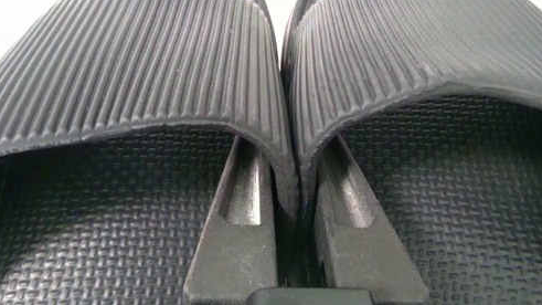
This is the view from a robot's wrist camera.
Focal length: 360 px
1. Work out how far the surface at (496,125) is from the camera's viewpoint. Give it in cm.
approx. 11.8cm
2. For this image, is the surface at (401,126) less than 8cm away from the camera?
no
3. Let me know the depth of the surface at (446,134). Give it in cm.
approx. 12.3cm
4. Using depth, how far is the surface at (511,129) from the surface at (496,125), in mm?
approx. 5mm
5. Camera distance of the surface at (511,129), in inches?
approx. 4.6in
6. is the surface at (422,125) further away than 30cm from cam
no
